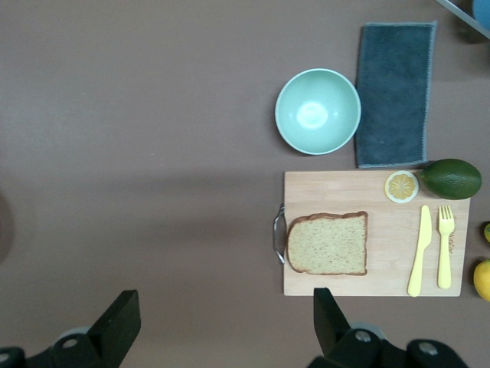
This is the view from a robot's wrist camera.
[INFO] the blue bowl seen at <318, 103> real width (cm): 13.4
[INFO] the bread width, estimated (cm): 14.4
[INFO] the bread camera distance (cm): 52.8
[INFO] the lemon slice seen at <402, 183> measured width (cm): 5.8
